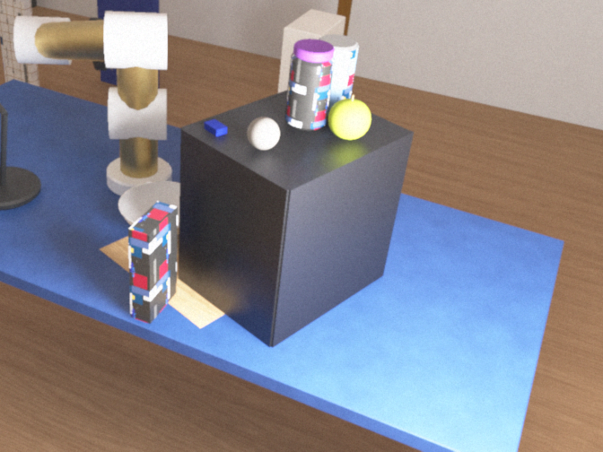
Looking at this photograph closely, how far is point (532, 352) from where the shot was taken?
4.157ft

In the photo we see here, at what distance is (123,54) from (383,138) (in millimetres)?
509

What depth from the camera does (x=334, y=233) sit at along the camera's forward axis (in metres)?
1.185

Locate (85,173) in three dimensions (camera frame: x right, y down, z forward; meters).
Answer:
(-0.465, -0.113, 1.585)

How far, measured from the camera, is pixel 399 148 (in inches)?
47.98

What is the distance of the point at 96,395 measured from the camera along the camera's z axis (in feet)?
6.258

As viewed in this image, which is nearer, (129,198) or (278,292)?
(278,292)

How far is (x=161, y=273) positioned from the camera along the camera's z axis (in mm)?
1204

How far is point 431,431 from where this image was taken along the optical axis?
1.099m

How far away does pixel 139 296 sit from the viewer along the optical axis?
1193 millimetres

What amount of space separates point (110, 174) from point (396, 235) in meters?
0.599

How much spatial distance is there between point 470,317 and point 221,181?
1.688 ft

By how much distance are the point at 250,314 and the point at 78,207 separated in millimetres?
488

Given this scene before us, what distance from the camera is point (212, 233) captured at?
3.937 ft

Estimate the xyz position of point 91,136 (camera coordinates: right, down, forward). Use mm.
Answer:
(-492, -209, 1721)

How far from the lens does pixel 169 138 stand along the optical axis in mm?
1753

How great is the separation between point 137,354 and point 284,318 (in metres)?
0.975

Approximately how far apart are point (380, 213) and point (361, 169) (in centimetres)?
14.1

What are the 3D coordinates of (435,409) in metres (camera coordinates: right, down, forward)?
(0.202, 0.277, 1.137)
